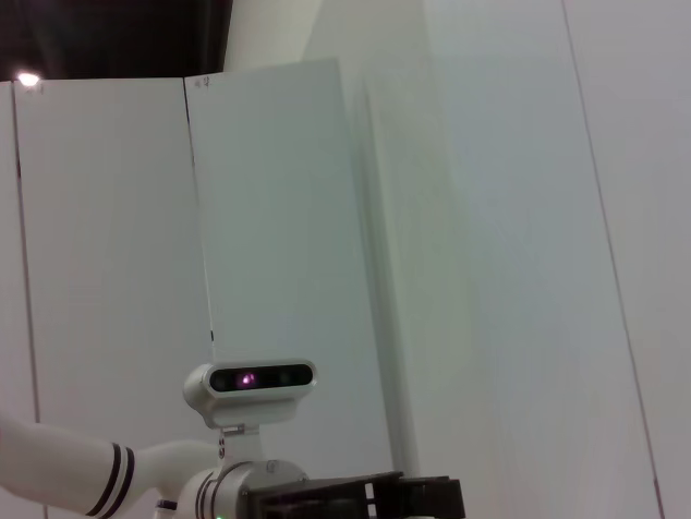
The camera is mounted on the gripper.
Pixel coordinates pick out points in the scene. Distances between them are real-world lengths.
point-to-point distance point <31, 157>–point <583, 332>	45.7 inches
camera range to point <176, 303>	54.6 inches
point <31, 157> rearward offset from point <470, 172>	15.9 inches
point <176, 303> / point <673, 149> distance	40.7 inches
point <234, 258> camera depth	55.4 inches
lens-to-point <673, 149> distance	24.2 inches
